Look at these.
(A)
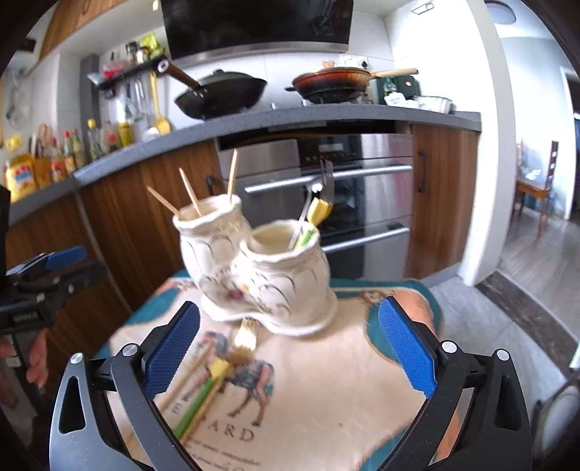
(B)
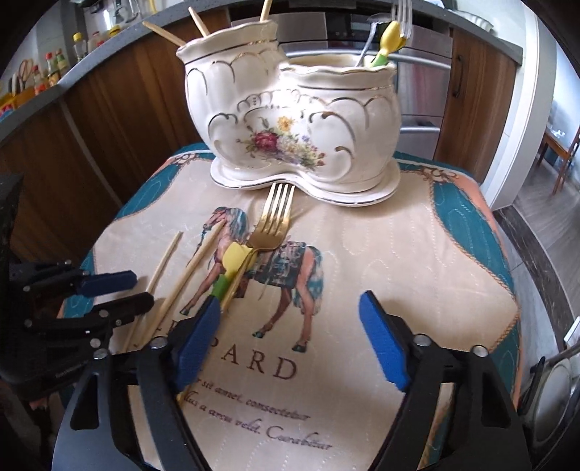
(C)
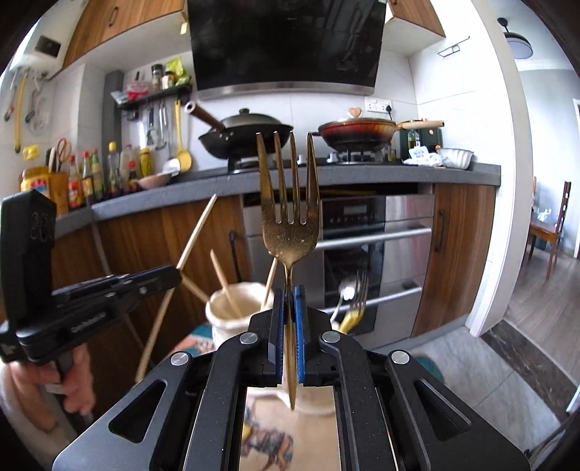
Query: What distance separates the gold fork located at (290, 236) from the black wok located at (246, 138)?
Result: 61.8cm
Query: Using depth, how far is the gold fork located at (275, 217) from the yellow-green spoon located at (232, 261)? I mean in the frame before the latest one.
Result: 5.2cm
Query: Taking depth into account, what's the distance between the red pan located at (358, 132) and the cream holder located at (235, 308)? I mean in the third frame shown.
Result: 69.8cm
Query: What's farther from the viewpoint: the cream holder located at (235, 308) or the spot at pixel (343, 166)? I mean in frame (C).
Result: the spot at pixel (343, 166)
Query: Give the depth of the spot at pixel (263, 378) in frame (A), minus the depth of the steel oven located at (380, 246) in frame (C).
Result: -42.4cm
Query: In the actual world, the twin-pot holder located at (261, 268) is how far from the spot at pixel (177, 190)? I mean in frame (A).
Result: 43.6cm
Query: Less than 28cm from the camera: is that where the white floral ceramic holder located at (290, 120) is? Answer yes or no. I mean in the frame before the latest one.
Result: yes
